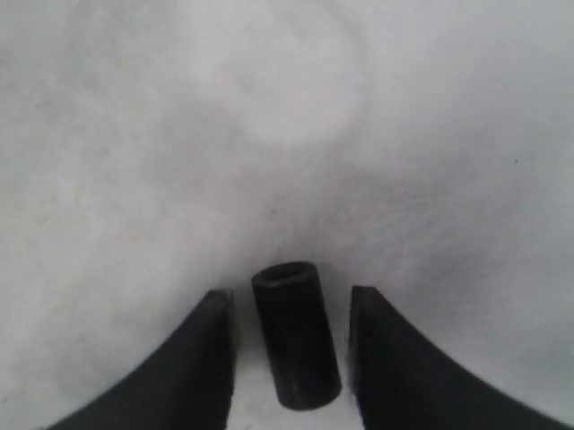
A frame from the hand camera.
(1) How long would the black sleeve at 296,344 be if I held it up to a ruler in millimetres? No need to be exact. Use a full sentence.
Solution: The real-world length of the black sleeve at 296,344 comes to approximately 39 mm.
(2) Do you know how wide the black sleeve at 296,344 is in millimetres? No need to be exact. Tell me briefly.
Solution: The black sleeve at 296,344 is approximately 18 mm in width.
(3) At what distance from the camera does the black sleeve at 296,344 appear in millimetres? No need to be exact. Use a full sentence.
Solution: The photo places the black sleeve at 296,344 at a depth of 115 mm.
